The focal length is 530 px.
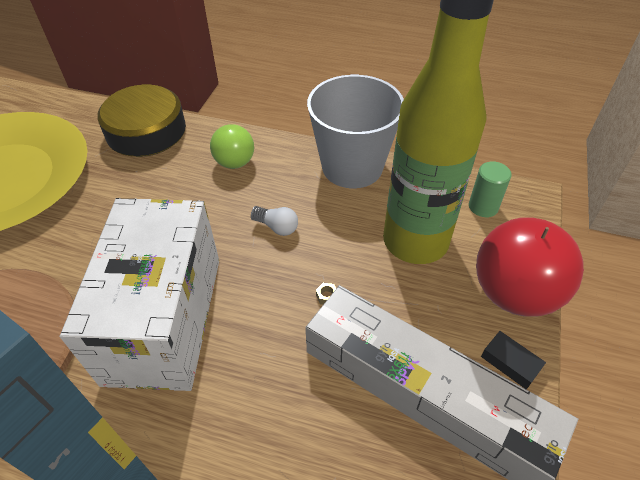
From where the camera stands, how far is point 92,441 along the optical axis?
25.9 centimetres

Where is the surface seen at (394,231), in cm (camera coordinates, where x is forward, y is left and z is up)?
(44.3, -6.3, 0.7)

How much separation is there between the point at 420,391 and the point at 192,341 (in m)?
0.165

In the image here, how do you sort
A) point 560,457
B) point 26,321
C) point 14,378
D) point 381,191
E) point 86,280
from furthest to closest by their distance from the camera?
point 381,191 → point 26,321 → point 86,280 → point 560,457 → point 14,378

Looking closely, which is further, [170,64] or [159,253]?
[170,64]

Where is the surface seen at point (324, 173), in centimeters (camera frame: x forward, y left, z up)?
(52.5, -0.4, 6.6)

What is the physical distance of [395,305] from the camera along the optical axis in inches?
16.97

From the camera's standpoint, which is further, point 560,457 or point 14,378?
point 560,457

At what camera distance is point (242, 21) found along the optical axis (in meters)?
2.204

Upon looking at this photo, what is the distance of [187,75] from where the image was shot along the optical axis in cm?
170.2

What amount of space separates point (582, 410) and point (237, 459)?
1.033m

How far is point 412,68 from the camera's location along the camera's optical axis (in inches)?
77.83

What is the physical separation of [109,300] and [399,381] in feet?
0.649

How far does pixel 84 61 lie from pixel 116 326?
173.3cm

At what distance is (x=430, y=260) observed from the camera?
1.493 feet

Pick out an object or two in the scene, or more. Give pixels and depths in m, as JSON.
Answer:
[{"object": "box", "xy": [145, 296], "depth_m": 0.346}, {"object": "can", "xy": [142, 120], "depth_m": 0.530}]

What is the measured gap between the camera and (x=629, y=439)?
1.105m

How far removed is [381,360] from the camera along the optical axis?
0.357m
